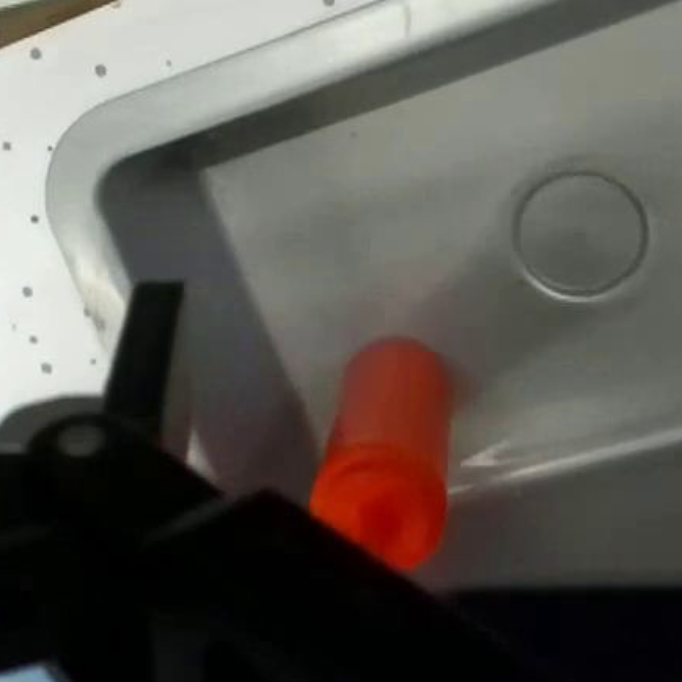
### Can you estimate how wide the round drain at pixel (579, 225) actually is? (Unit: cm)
3.8 centimeters

